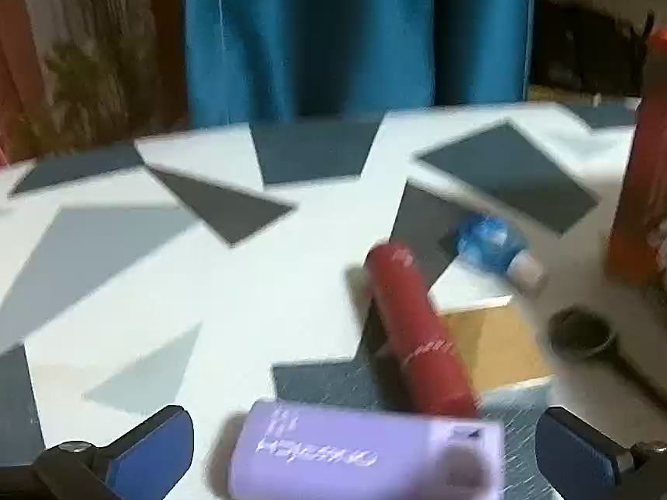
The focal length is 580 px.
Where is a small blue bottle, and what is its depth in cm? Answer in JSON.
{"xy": [488, 244], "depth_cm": 28.9}
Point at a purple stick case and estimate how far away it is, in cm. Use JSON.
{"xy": [301, 458], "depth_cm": 18.3}
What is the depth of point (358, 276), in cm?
29.1
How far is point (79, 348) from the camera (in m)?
0.249
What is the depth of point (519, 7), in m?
0.486
